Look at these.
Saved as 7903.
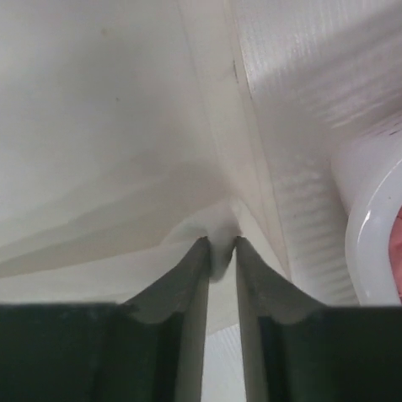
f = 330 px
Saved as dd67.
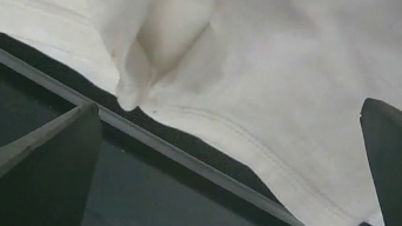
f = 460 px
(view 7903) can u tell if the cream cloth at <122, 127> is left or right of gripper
Left

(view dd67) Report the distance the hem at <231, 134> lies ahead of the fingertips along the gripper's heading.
Approx. 2.7 centimeters

